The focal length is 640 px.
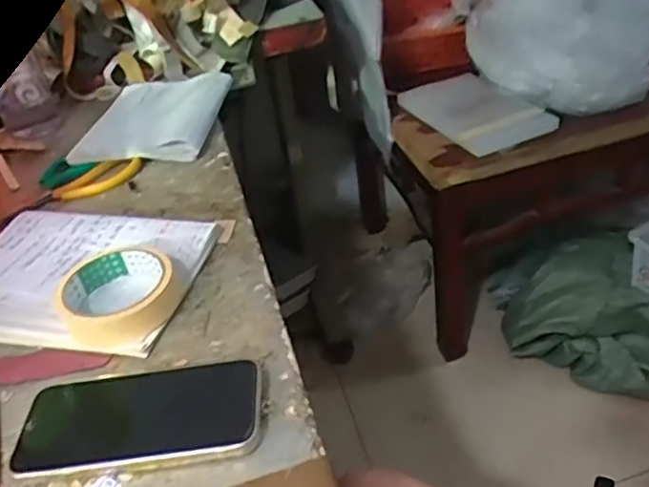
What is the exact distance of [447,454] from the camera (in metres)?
1.211

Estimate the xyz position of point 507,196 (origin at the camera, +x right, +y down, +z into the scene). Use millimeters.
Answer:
(343, -89, 1190)

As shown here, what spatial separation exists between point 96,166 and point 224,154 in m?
0.143

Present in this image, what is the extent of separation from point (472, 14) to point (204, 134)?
0.670 m

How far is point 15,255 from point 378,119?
0.816 m

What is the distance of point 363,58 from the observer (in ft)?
4.059

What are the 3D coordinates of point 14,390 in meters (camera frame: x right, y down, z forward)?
(-0.227, 0.108, 0.483)

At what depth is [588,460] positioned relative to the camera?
1171mm

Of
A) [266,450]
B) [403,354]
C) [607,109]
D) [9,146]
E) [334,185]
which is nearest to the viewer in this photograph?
[266,450]

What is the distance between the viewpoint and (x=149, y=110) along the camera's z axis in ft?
2.681

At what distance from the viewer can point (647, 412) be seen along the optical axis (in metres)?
1.192

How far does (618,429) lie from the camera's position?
3.901 ft

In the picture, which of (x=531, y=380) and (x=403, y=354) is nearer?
(x=531, y=380)

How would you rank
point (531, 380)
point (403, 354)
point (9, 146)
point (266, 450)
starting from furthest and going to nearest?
point (403, 354) → point (531, 380) → point (9, 146) → point (266, 450)

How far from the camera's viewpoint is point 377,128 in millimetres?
1308

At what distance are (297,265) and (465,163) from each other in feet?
1.625

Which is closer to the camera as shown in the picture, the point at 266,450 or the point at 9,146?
the point at 266,450

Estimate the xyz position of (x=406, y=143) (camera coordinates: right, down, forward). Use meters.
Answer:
(0.153, -0.186, 1.194)

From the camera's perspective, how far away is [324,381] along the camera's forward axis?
1280mm

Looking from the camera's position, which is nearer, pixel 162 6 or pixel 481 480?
pixel 162 6

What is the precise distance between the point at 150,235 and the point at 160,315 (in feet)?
0.375

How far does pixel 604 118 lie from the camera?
3.603ft

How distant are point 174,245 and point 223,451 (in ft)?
0.762
